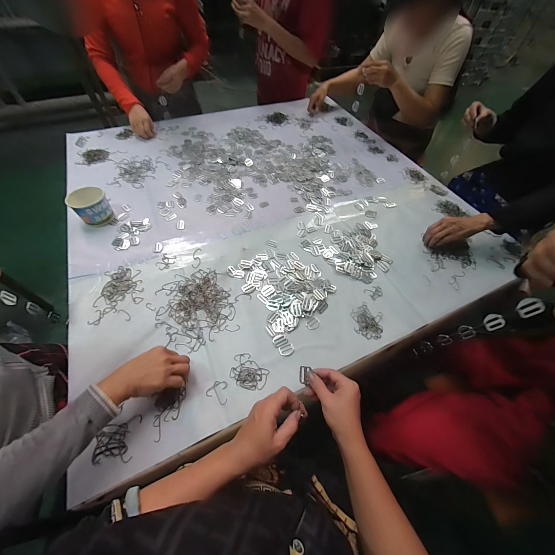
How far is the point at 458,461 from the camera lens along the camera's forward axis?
560 mm

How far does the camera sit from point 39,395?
0.513m

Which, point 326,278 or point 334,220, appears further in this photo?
point 334,220

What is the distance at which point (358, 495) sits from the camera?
334 mm

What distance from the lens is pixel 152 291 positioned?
609 millimetres

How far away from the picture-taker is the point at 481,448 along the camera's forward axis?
1.742 ft

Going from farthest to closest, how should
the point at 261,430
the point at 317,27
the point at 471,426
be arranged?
the point at 317,27 > the point at 471,426 > the point at 261,430

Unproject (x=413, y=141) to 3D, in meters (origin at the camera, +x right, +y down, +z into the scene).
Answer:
(0.639, -0.641, 1.167)

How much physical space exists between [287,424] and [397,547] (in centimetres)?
17.9

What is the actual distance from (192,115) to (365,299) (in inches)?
47.62

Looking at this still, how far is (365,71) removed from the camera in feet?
3.036

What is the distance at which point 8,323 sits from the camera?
120.7 cm

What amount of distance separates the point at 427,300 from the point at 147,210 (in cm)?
84.7

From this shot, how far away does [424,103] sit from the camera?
37.99 inches

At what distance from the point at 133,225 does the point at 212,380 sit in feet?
1.717

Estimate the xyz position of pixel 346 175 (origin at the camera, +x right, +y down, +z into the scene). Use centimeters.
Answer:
(26.1, -38.9, 94.2)

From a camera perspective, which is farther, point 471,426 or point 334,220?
point 334,220

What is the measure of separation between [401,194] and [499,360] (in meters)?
0.581

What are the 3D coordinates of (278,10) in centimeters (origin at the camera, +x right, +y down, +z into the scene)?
(0.4, -114.3, 106.4)

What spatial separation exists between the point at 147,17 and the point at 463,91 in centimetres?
160.5

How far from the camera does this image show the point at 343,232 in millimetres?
752

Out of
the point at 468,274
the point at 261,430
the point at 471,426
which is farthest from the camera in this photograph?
the point at 468,274

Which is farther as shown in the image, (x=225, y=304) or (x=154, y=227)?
(x=154, y=227)
